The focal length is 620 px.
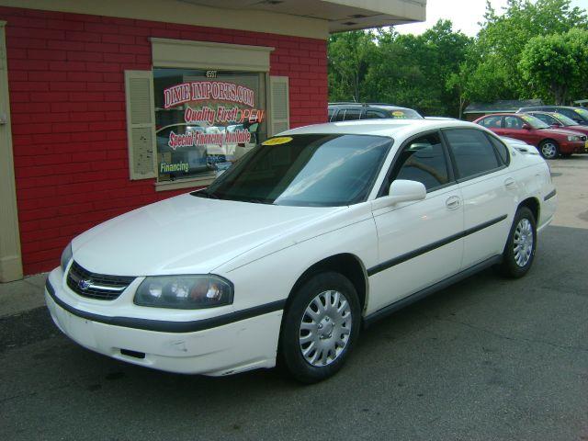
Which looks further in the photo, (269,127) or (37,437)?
(269,127)

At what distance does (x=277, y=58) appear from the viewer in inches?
367

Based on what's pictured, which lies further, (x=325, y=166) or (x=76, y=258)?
(x=325, y=166)

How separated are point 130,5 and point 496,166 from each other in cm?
463

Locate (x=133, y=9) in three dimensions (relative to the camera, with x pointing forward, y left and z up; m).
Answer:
(7.38, 1.92, 2.52)

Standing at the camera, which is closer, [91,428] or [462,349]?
[91,428]

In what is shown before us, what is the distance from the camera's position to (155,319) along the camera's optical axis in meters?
3.30

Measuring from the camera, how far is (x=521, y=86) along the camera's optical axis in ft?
145

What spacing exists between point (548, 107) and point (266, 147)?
2132 cm

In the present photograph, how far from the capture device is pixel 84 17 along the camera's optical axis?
694 cm

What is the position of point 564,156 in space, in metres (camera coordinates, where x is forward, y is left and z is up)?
(19.94, -8.74, 2.06)

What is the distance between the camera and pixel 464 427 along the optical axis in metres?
3.35

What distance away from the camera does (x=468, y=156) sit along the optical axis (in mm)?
5480

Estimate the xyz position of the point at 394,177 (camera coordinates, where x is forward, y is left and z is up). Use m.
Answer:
(4.57, -0.75, 0.32)

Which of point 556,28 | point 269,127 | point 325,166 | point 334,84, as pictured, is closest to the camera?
point 325,166

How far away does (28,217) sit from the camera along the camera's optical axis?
21.6 feet

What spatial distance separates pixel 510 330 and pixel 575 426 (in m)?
1.48

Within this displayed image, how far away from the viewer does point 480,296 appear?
5652mm

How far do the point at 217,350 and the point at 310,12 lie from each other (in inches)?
276

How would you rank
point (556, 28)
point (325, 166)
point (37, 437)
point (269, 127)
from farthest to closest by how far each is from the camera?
point (556, 28)
point (269, 127)
point (325, 166)
point (37, 437)

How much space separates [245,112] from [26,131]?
3.39 meters

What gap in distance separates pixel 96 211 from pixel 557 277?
5117mm

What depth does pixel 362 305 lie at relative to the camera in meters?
4.25
